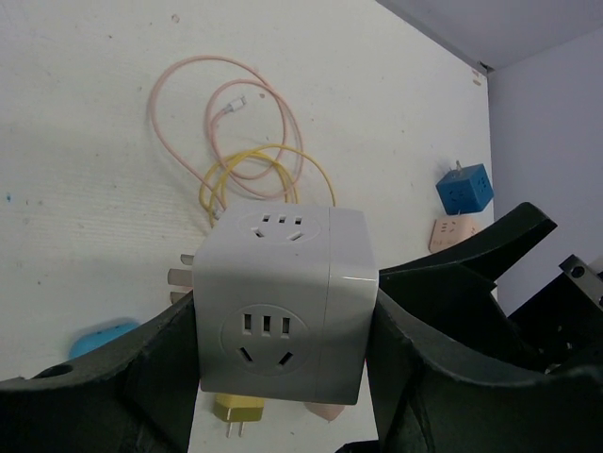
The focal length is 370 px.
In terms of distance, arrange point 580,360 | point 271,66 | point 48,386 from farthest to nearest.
1. point 271,66
2. point 580,360
3. point 48,386

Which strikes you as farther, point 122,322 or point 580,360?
point 122,322

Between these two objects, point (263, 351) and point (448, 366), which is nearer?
point (448, 366)

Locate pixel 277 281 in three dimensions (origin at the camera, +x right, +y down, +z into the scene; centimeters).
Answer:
(-0.9, 1.6, 11.2)

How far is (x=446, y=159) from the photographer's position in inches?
24.56

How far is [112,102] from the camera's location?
30.4 cm

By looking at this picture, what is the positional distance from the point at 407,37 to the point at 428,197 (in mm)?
258

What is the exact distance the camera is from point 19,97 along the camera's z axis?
0.265 m

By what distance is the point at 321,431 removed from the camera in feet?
1.350

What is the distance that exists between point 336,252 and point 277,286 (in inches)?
0.89

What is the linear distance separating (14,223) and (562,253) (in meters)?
0.804

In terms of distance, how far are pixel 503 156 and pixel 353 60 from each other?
0.458m

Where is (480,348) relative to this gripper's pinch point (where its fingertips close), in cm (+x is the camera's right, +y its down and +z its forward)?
(9.6, 3.6, 3.8)

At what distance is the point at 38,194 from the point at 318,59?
1.114ft

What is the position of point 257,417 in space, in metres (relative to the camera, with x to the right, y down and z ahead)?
(-0.046, 0.173, 0.336)

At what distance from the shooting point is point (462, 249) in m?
0.195

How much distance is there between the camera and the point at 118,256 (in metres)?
0.298

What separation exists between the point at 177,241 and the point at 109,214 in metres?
0.059

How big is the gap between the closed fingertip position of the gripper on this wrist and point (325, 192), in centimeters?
30.6

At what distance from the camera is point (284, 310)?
0.378 ft

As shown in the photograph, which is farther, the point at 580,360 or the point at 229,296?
the point at 580,360

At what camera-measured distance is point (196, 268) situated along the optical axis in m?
0.114

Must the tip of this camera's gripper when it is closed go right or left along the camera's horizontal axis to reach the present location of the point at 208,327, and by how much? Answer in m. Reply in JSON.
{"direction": "left", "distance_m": 0.024}

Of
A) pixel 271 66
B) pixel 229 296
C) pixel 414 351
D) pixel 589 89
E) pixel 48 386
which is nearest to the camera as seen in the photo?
pixel 48 386

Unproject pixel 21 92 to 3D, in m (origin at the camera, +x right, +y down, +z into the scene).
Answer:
(-0.210, -0.100, 0.266)

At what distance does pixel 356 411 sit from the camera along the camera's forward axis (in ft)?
1.468

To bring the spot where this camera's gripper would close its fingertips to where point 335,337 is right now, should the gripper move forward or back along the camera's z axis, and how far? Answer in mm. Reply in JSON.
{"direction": "back", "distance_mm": 30}
